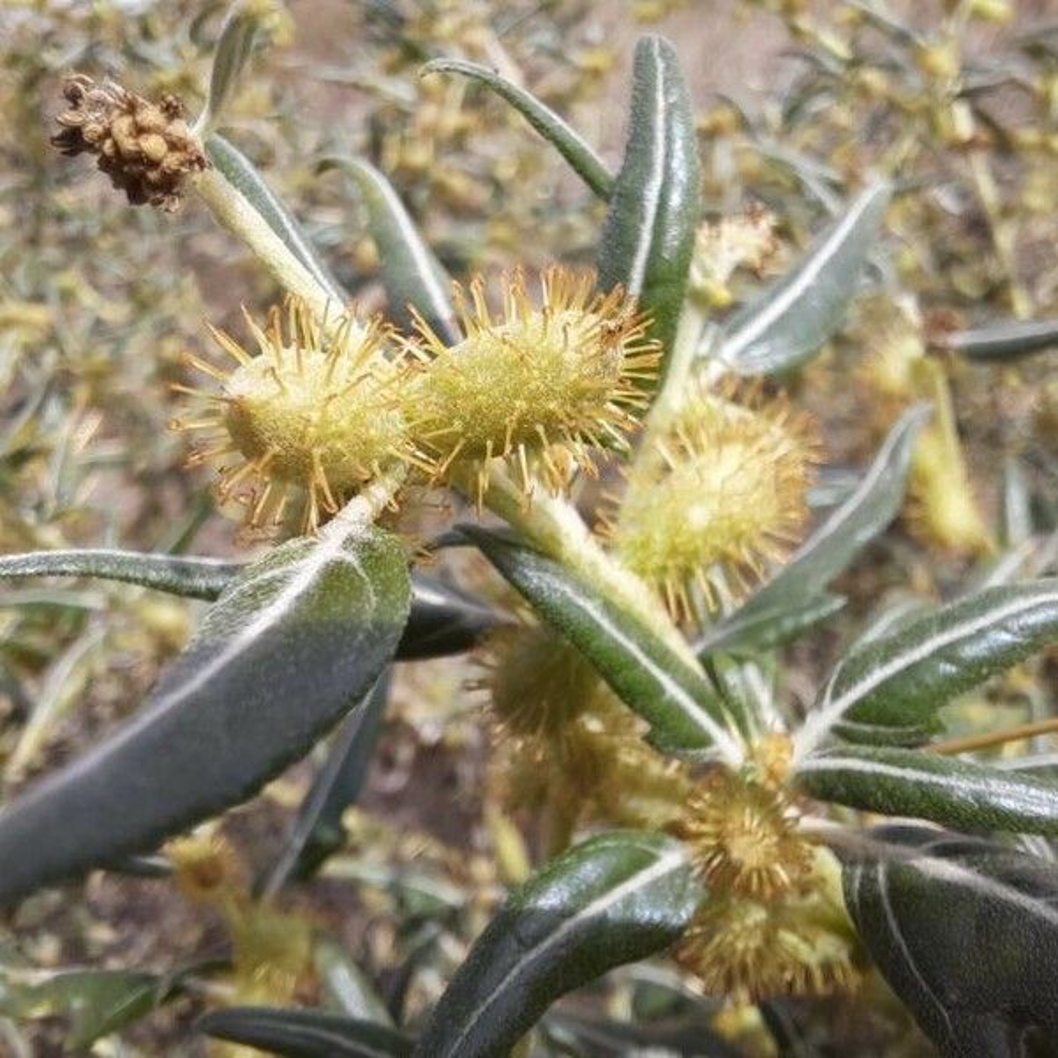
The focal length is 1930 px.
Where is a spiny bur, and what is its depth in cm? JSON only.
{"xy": [533, 379], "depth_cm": 8.5}
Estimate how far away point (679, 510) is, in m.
0.101
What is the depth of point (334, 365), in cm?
8.3
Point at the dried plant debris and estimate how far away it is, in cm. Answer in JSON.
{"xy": [131, 140], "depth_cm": 8.0}
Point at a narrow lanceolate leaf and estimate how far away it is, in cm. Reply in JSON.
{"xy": [656, 193], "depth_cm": 9.7}
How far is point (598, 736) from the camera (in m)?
0.105
